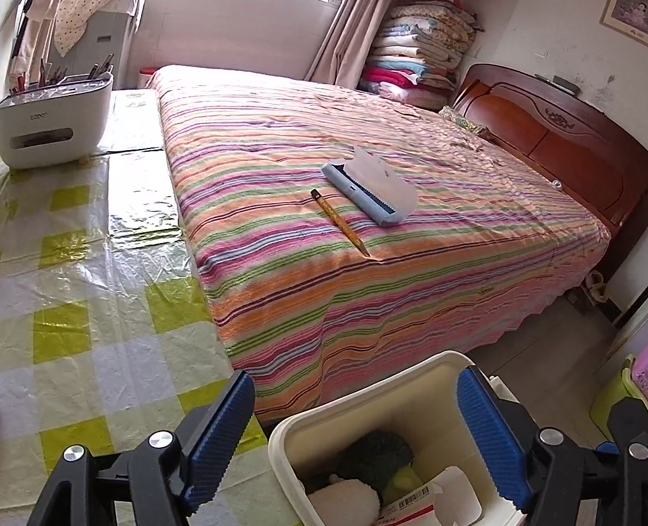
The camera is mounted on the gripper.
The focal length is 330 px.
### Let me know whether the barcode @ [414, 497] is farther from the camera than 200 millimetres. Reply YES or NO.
YES.

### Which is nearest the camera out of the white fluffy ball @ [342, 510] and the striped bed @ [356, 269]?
The white fluffy ball.

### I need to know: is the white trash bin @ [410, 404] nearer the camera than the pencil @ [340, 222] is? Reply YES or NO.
YES.

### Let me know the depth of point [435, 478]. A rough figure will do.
256 millimetres.

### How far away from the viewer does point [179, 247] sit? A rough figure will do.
318 millimetres.

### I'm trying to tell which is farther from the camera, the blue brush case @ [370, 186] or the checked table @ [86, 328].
The blue brush case.

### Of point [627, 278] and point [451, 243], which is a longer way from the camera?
Point [627, 278].

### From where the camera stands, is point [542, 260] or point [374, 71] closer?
Point [542, 260].

